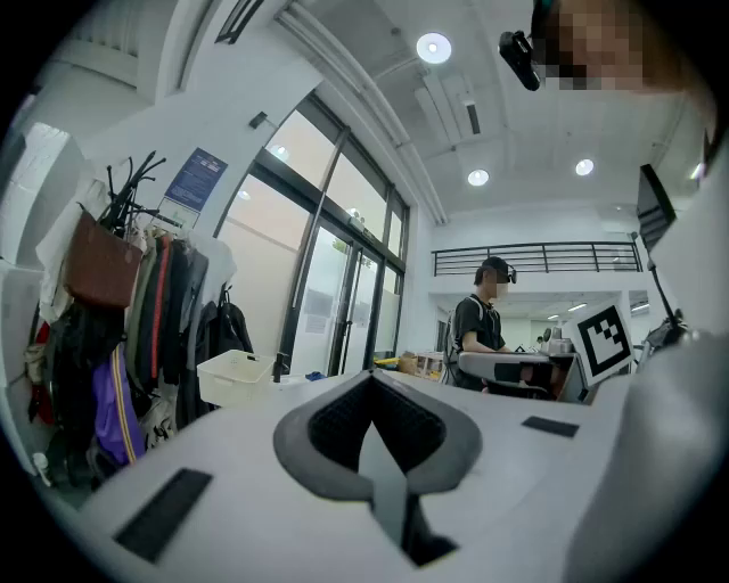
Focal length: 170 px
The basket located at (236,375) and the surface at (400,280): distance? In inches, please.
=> The distance is about 143.4 inches.
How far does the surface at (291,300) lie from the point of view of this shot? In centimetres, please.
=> The surface at (291,300) sits about 177.7 centimetres away.
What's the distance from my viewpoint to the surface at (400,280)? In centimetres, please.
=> It's roughly 400.3 centimetres from the lens.
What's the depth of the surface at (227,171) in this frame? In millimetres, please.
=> Approximately 958 millimetres.
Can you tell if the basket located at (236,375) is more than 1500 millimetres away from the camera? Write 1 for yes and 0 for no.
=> 0
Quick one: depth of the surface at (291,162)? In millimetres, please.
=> Its depth is about 1733 millimetres.
